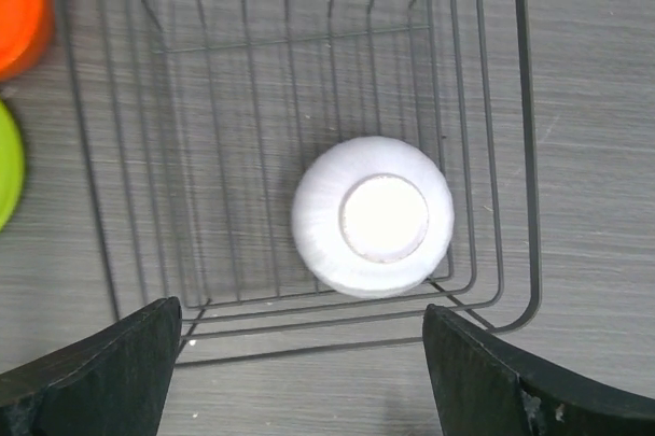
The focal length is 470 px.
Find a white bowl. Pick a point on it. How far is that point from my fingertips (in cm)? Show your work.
Where the fingertips would meet: pixel (297, 312), depth: about 14.9 cm
White bowl: pixel (373, 205), depth: about 28.7 cm
Forward = object depth - fingertip depth = 28.7 - 14.9 = 13.8 cm
Right of the fingertips: about 4.4 cm
Down from the fingertips: about -5.1 cm
Distance = sqrt(forward^2 + right^2 + down^2) = sqrt(13.8^2 + 4.4^2 + (-5.1)^2) = 15.4 cm
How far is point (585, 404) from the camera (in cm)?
6.9
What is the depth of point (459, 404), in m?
0.114
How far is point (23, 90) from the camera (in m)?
0.355
